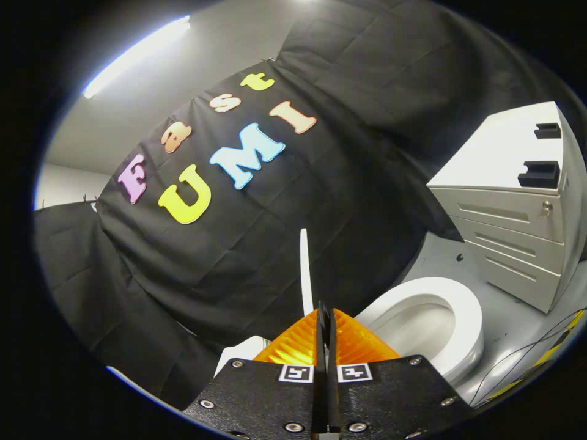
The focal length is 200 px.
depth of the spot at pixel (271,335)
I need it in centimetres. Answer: 104.1
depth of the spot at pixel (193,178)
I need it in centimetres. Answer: 106.5
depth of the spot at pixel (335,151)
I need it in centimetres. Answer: 115.2
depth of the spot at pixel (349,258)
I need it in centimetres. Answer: 112.3
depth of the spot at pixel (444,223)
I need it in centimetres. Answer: 110.4
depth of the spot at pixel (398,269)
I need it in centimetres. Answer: 118.5
